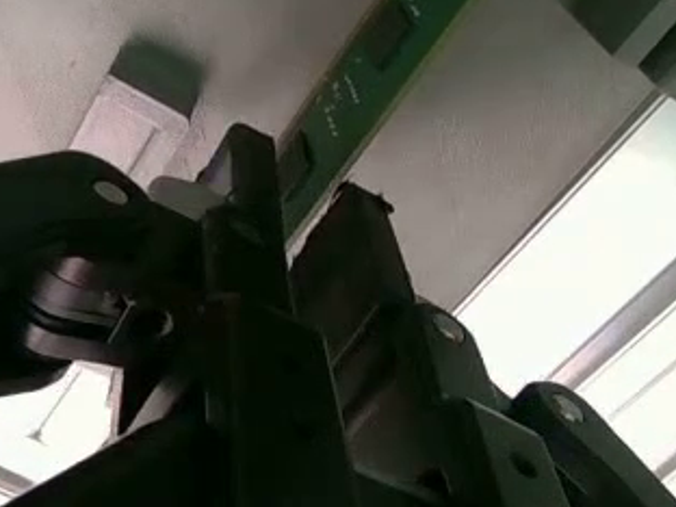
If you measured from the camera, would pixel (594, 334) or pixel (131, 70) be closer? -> pixel (131, 70)
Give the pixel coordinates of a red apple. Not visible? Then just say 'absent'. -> absent
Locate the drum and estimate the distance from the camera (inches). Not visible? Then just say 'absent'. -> absent
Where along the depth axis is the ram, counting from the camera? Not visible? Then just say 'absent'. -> around 6 inches
